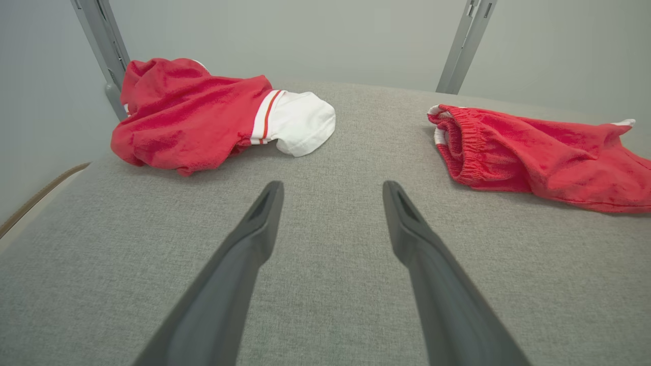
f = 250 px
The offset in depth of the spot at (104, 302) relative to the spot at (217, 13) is -495 mm.
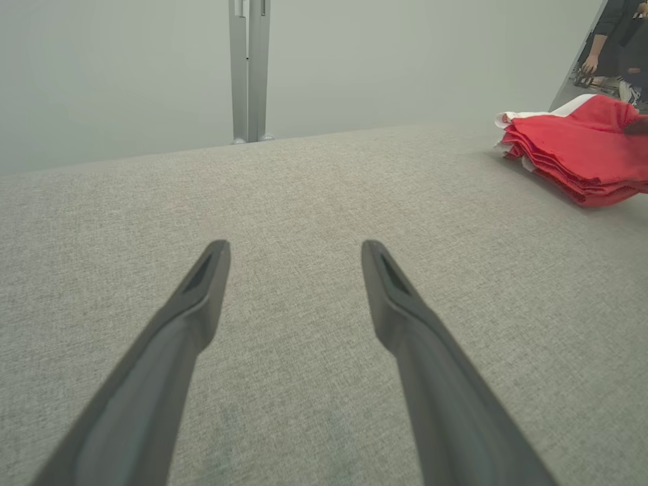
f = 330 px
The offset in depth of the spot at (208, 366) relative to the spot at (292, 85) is -523 mm.
